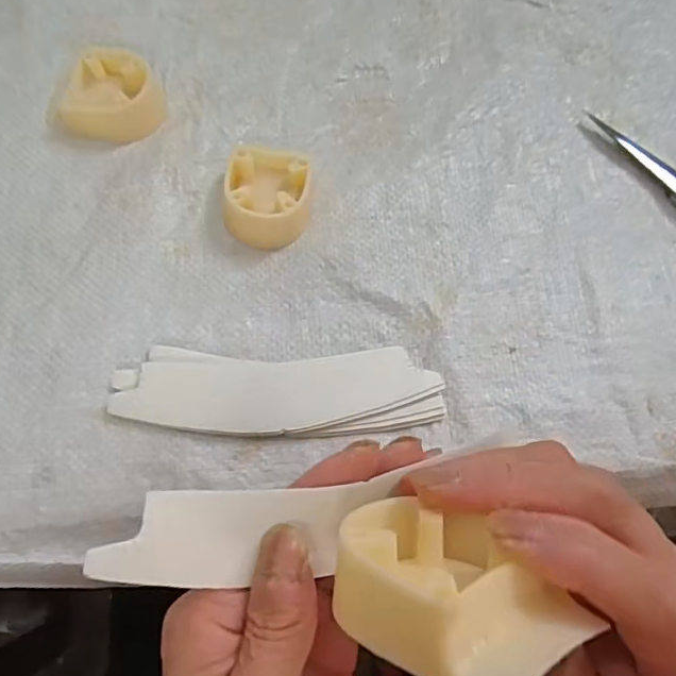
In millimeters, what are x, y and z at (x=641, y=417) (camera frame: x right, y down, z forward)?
(155, 41, 309)

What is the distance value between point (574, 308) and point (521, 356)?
0.042 m

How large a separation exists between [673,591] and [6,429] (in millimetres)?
272

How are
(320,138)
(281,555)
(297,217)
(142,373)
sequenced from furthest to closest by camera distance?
(320,138) → (297,217) → (142,373) → (281,555)

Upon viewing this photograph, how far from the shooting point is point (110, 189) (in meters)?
0.325

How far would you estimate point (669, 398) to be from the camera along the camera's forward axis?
313mm

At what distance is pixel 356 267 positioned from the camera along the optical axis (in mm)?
322

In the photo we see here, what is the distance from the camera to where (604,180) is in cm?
35.9

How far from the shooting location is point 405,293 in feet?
1.044

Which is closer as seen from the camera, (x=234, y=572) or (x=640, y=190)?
(x=234, y=572)

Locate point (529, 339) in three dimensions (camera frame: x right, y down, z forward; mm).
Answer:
(101, 1, 318)

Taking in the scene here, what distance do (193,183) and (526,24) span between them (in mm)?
240

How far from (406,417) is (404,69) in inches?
8.74

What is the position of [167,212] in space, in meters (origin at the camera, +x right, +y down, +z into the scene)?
(-0.094, -0.069, 0.323)

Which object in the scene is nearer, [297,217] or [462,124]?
[297,217]

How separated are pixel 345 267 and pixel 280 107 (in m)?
0.112

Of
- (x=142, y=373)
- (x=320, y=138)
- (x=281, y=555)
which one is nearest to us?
(x=281, y=555)

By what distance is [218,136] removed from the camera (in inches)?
13.56

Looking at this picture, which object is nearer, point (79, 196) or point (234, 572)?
point (234, 572)

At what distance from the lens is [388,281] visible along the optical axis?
320 mm

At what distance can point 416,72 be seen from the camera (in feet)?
1.235

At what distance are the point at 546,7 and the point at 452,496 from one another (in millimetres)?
368

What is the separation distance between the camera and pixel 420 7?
1.303 feet
